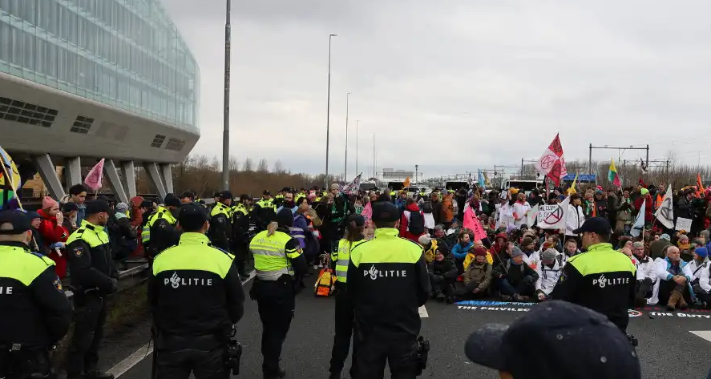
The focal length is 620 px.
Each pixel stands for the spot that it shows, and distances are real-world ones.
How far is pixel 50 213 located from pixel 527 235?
8941 millimetres

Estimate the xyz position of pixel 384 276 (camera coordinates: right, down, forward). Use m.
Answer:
(0.23, 0.69, 4.94)

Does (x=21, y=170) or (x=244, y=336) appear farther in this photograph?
(x=21, y=170)

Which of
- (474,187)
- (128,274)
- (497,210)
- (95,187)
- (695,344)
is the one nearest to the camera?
(695,344)

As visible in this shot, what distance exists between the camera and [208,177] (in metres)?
80.9

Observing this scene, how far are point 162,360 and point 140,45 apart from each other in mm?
53597

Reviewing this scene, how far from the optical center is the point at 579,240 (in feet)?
44.9

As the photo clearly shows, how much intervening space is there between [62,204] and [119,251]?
1.80 m

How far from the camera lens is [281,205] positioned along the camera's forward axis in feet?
54.9

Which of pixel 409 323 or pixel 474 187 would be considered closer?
pixel 409 323

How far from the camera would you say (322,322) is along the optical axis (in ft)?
31.9

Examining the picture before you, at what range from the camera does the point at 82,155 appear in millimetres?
45923

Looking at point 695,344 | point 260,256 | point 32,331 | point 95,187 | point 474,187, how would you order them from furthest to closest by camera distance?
1. point 474,187
2. point 95,187
3. point 695,344
4. point 260,256
5. point 32,331

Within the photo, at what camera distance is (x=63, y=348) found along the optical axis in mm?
7336

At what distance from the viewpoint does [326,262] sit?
12.9 meters

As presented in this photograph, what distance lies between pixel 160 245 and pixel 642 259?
8.86m

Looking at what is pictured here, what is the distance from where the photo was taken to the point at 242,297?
4.71 meters

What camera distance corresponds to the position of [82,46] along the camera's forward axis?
44.1 meters

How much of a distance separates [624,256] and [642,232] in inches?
406

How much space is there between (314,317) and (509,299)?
423 centimetres

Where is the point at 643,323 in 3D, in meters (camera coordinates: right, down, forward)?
(4.66, 2.17, 9.73)

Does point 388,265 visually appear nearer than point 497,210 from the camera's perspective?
Yes

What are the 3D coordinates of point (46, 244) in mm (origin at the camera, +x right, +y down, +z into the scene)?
(-4320, 780, 9032)
